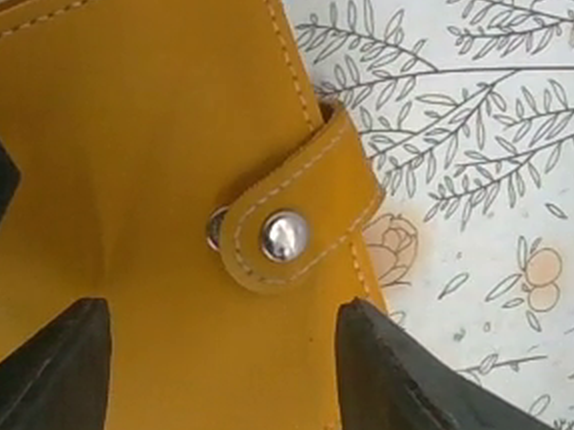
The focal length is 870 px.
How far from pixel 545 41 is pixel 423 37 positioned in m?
0.030

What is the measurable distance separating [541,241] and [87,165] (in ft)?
0.374

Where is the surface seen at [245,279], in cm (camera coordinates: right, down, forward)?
(-0.8, 1.2, 16.0)

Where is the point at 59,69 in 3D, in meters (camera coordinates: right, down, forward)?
(-0.038, -0.025, 0.143)

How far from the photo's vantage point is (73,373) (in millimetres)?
112

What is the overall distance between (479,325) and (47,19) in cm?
12.5

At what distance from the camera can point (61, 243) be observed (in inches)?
5.95

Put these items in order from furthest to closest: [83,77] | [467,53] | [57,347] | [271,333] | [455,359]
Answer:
1. [455,359]
2. [467,53]
3. [271,333]
4. [83,77]
5. [57,347]

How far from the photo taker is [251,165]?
0.521 feet

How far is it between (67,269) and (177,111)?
34 mm

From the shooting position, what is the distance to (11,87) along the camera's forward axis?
0.141 meters

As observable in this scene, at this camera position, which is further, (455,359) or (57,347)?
(455,359)

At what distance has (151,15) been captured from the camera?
0.146 m

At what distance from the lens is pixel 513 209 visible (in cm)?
20.5

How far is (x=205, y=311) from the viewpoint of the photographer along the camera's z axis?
164 millimetres

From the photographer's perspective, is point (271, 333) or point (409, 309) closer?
point (271, 333)

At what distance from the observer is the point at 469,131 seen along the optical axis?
0.641 feet

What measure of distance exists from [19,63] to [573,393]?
16.2cm

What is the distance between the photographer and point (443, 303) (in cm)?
20.5

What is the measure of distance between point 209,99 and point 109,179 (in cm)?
2.3

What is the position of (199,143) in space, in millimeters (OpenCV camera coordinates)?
(-16, -13, 155)

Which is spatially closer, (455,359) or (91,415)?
(91,415)

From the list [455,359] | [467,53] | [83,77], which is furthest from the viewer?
[455,359]
